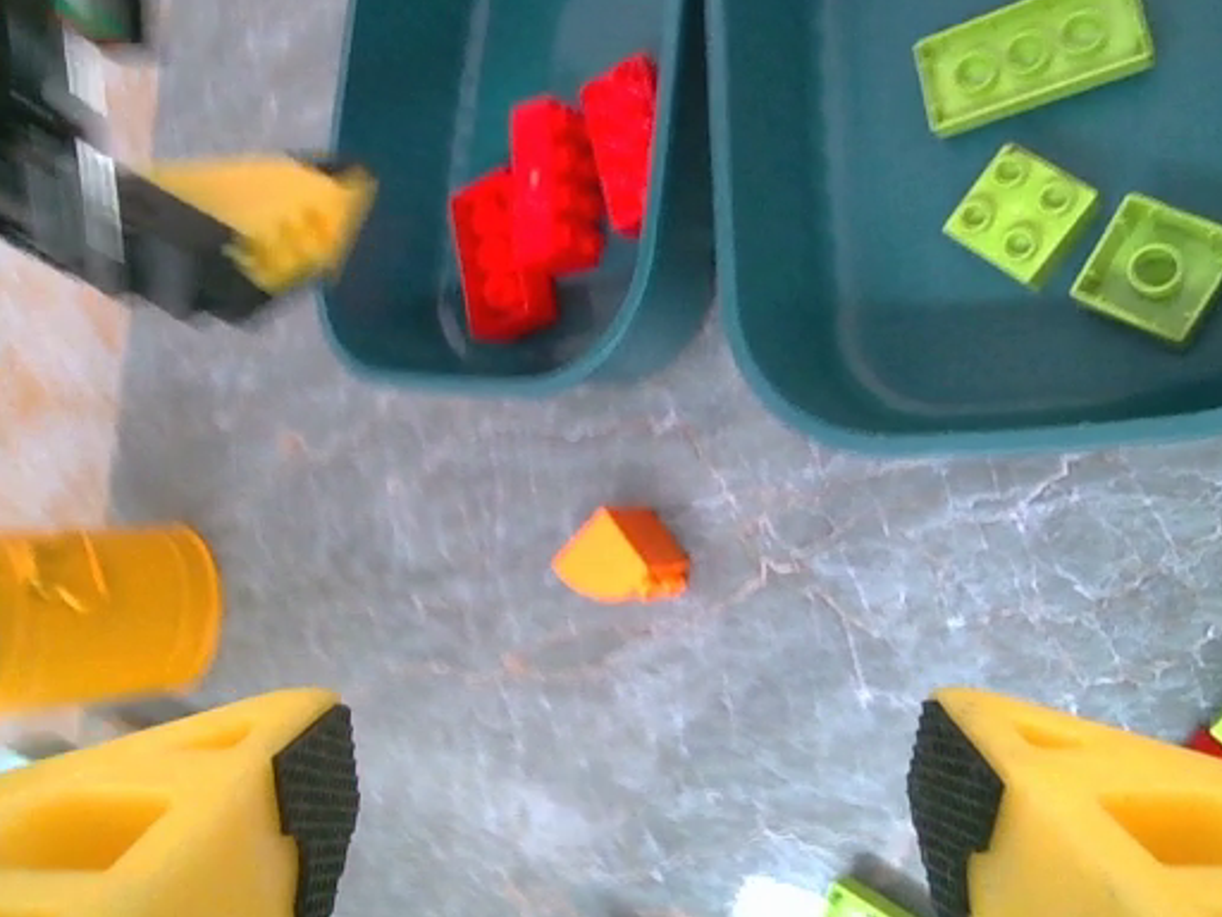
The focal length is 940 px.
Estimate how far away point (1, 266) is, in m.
0.588
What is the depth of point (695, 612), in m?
0.345
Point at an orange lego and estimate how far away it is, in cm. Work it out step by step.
Pixel: (621, 555)
Opposite edges: (554, 555), (686, 555)
Size in the image = 686 - 554 = 132 px
Real size ≈ 4.8 cm
Depth = focal length × real size / size in the image = 940 × 4.8 / 132 = 34.2 cm
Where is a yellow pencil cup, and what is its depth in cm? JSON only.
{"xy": [89, 614], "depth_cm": 43.9}
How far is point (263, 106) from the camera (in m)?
0.530
